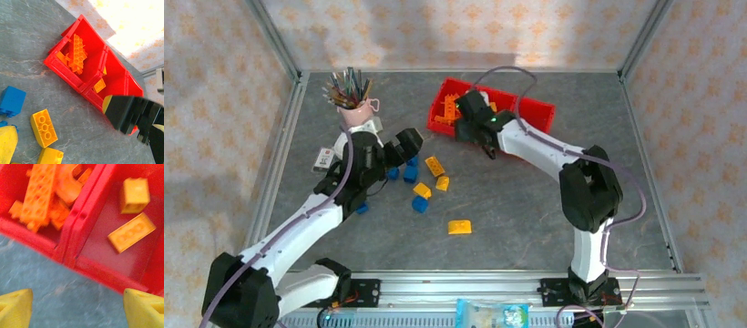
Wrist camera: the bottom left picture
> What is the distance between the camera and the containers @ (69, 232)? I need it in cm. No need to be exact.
14cm
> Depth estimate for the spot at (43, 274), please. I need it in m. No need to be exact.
0.21m
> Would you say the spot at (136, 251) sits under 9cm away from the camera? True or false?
false
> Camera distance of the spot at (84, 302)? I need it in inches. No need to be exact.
8in
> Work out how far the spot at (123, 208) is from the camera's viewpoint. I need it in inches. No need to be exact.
8in
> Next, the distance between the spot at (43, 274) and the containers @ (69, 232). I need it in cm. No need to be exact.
10cm
